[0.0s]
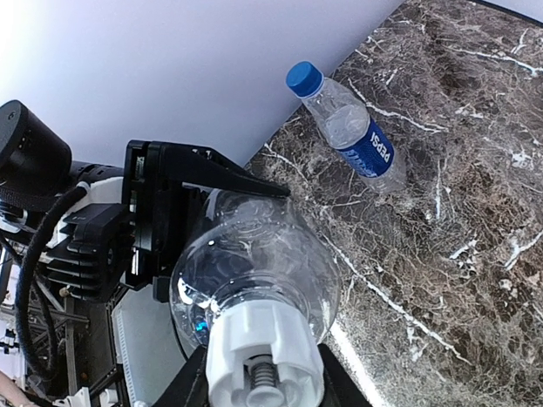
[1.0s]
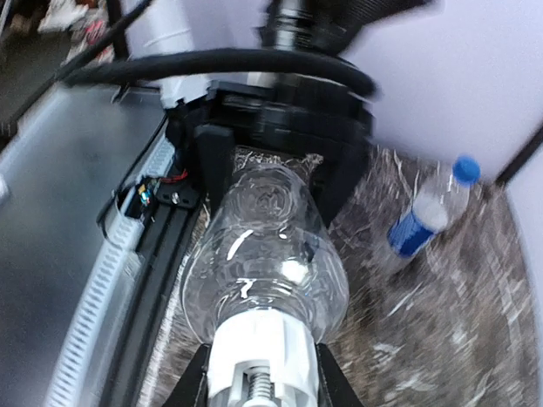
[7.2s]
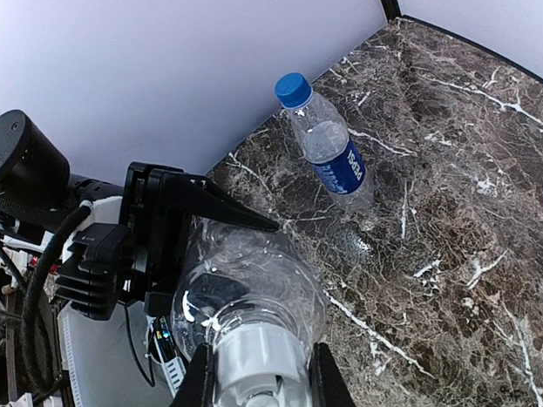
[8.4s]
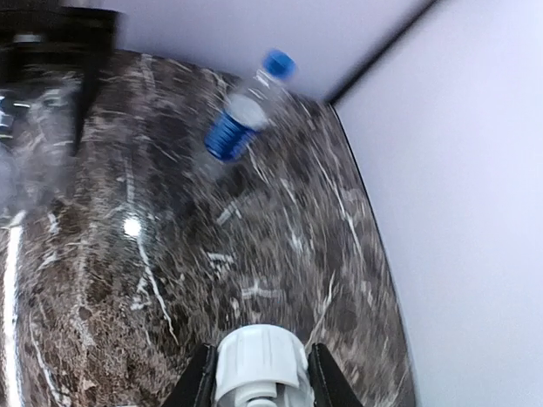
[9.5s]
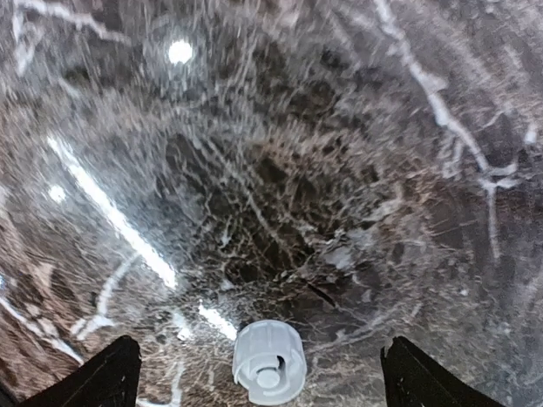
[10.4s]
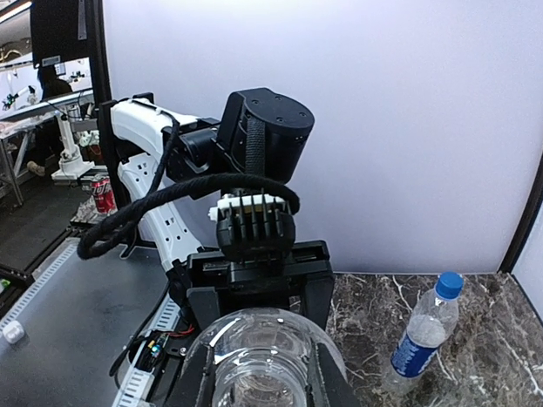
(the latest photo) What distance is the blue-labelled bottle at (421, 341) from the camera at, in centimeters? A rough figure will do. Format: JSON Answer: {"result_cm": 31}
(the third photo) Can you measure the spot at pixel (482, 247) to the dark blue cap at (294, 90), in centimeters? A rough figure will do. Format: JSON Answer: {"result_cm": 30}
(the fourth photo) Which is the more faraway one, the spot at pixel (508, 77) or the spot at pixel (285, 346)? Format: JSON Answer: {"result": "spot at pixel (508, 77)"}
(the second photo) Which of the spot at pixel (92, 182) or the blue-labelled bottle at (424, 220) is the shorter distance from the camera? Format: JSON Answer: {"result": "blue-labelled bottle at (424, 220)"}
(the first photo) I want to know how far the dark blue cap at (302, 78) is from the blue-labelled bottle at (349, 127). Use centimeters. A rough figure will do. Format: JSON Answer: {"result_cm": 7}
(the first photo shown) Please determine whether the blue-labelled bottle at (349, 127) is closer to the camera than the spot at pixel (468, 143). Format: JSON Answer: {"result": true}
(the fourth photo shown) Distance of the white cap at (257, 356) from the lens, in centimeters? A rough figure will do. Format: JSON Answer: {"result_cm": 8}
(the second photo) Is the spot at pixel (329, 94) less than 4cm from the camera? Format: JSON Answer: {"result": false}
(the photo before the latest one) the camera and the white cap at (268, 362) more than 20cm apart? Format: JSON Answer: {"result": false}
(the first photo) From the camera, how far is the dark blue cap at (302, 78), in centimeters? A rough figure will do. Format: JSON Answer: {"result_cm": 24}
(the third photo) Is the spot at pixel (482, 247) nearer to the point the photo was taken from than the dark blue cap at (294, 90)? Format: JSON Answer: {"result": false}
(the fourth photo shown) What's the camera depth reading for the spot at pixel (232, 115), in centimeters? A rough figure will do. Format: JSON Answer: {"result_cm": 35}
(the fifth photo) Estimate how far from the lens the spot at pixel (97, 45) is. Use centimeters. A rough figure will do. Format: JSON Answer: {"result_cm": 11}
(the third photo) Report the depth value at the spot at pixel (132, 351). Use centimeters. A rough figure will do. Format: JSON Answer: {"result_cm": 50}
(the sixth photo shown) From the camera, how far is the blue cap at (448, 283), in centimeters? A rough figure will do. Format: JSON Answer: {"result_cm": 28}
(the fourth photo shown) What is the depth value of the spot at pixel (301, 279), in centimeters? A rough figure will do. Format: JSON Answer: {"result_cm": 47}
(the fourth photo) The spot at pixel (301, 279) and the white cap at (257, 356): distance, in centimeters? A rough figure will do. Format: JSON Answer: {"result_cm": 40}
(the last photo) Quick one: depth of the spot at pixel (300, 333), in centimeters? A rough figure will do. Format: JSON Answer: {"result_cm": 11}
